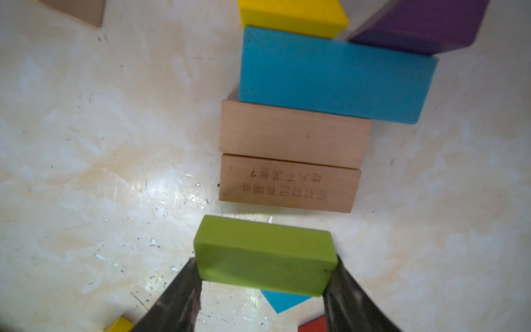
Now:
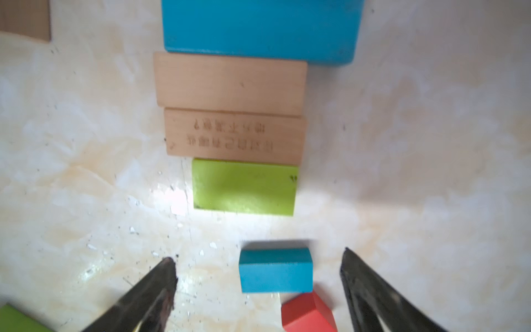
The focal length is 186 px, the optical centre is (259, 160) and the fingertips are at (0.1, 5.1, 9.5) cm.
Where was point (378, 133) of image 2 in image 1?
[421, 171]
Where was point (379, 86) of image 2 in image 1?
[429, 129]
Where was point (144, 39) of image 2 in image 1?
[211, 44]
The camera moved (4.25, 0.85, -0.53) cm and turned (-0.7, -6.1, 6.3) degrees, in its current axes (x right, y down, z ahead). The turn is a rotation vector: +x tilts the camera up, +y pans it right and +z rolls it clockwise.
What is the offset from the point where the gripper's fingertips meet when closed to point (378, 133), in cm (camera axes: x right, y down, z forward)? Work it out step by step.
In image 1: (421, 171)
Lens distortion: small
With the camera's turn undone = (421, 171) rotated by (0.7, 6.1, -6.3) degrees = (460, 149)
Disparity in x = 460 - 378 = 82 px
Pixels from centre = 460 - 259 = 201 px
Depth = (focal length × move right - pixels from centre × move ahead) / disparity = (186 × 4.25 - 201 × (-0.53)) / 82 = (790.5 - (-106.53)) / 82 = 897.03 / 82 = 10.9 cm
Right of the camera = (x - centre x) × depth / focal length = (378 - 259) × 10.9 / 186 = 7.0 cm
Down from the camera = (y - centre y) × depth / focal length = (133 - 160) × 10.9 / 186 = -1.6 cm
Offset = (right, down, depth) - fingertips = (7.0, -1.6, 10.9) - (0.1, 5.1, 9.5) = (6.9, -6.7, 1.4) cm
Between the fingers? no
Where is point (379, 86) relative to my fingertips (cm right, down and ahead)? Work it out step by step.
In image 1: (429, 129)
Lens distortion: small
With the camera's turn undone = (429, 129) rotated by (0.7, 6.1, -6.3) degrees = (465, 101)
Disparity in x = 465 - 379 = 86 px
Pixels from centre = 465 - 259 = 206 px
Depth = (focal length × move right - pixels from centre × move ahead) / disparity = (186 × 4.25 - 206 × (-0.53)) / 86 = (790.5 - (-109.18)) / 86 = 899.68 / 86 = 10.5 cm
Right of the camera ≈ 6.8 cm
Down from the camera ≈ -3.9 cm
Offset = (right, down, depth) - fingertips = (6.8, -3.9, 10.5) - (0.1, 5.1, 9.5) = (6.7, -9.0, 1.0) cm
Between the fingers? no
